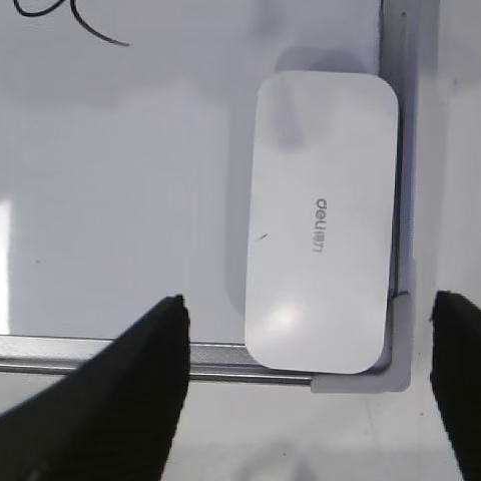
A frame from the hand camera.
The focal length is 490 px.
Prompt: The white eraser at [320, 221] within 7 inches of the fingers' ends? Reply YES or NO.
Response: YES.

